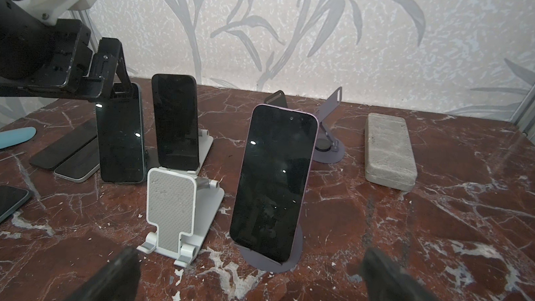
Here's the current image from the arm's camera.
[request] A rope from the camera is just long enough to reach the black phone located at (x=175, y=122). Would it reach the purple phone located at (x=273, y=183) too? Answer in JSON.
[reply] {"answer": "yes"}
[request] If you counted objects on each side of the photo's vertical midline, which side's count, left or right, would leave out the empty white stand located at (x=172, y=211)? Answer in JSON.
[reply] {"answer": "right"}
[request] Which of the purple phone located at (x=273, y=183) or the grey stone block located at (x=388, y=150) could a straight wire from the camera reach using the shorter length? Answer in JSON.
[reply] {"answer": "the purple phone"}
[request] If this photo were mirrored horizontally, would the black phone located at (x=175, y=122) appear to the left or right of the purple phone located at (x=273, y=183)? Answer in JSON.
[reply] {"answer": "right"}
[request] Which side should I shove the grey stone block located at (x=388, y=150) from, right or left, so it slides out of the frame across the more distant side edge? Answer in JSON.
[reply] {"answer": "right"}
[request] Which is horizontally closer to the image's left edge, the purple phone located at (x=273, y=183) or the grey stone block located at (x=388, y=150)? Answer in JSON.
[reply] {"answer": "the purple phone"}
